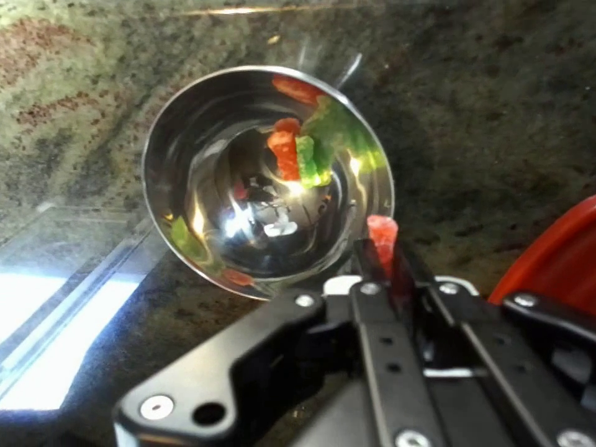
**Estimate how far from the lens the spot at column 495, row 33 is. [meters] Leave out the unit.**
0.220

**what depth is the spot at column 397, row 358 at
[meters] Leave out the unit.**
0.092

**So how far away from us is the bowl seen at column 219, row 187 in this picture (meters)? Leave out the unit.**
0.248

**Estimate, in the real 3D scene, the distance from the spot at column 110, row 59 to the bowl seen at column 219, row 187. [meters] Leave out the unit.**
0.098

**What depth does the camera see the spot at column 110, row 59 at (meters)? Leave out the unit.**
0.260

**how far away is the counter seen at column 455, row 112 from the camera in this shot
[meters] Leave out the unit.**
0.241

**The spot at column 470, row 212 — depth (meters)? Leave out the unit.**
0.266

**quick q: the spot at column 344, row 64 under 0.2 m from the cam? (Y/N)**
N

